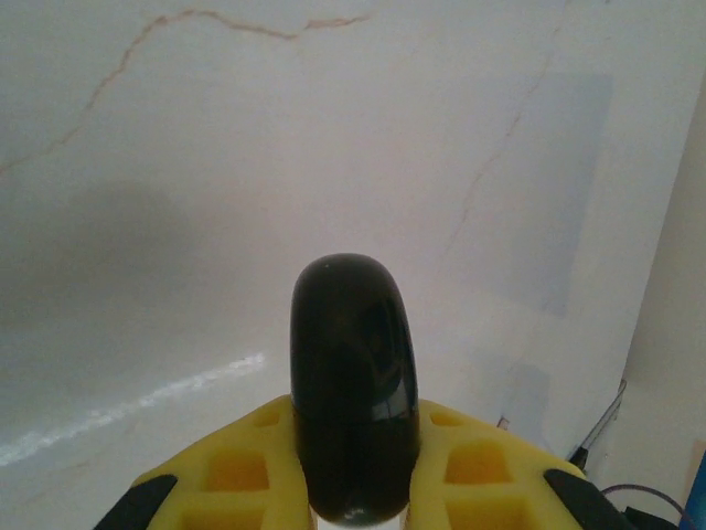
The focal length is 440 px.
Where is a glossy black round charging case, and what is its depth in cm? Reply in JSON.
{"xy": [353, 387], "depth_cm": 6.2}
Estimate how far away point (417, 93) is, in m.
0.167
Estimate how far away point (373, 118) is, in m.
0.154
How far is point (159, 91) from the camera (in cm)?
10.2
